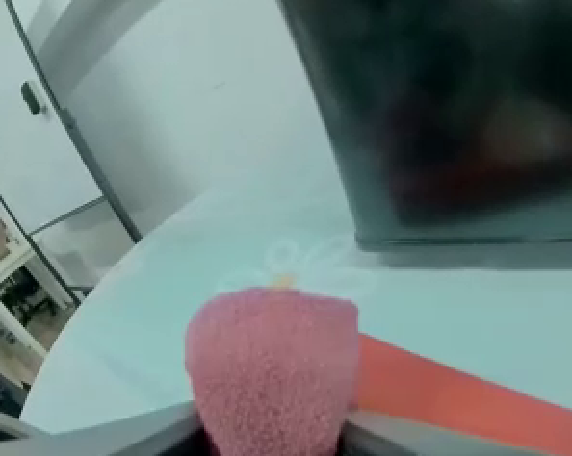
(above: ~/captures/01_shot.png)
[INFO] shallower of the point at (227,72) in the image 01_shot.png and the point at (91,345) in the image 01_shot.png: the point at (91,345) in the image 01_shot.png
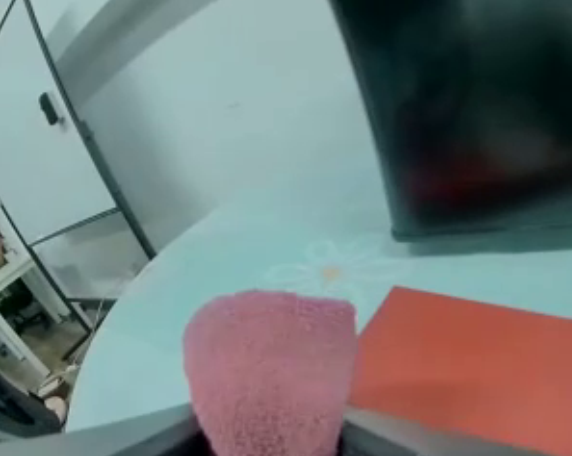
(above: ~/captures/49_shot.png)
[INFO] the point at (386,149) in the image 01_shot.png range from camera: 0.163 m
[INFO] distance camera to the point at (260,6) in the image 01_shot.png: 0.661 m
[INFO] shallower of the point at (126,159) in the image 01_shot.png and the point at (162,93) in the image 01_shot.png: the point at (162,93) in the image 01_shot.png
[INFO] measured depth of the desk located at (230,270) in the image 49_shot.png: 0.387 m
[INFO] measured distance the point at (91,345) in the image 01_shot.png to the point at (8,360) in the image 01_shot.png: 2.960 m
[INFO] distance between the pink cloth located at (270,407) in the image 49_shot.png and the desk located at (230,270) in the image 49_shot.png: 0.332 m
